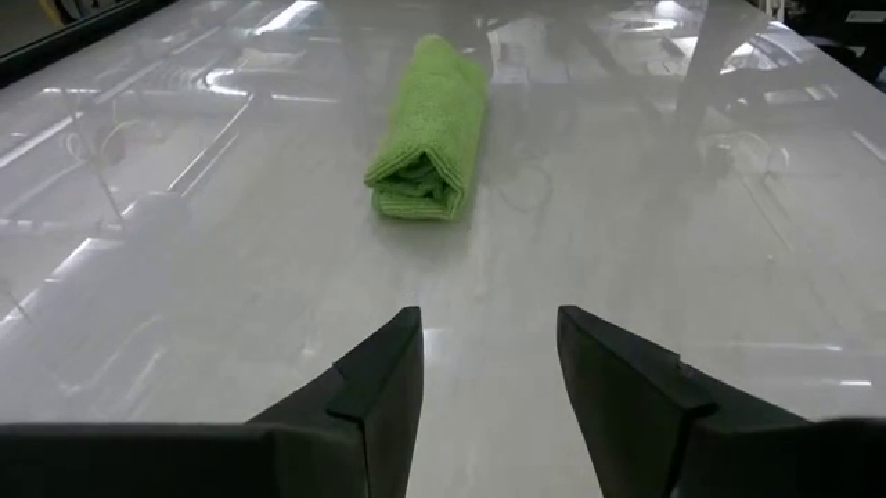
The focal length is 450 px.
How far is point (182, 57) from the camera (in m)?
0.43
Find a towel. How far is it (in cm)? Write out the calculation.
Position in the image: (420, 174)
Edges: (391, 117), (475, 149)
Size in pixels = √((475 − 391)² + (149 − 117)²) = 90 px
True size ≈ 5.2 cm
Depth = focal length × true size / size in pixels = 450 × 5.2 / 90 = 26.0 cm
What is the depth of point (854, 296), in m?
0.21
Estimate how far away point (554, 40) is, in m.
0.47
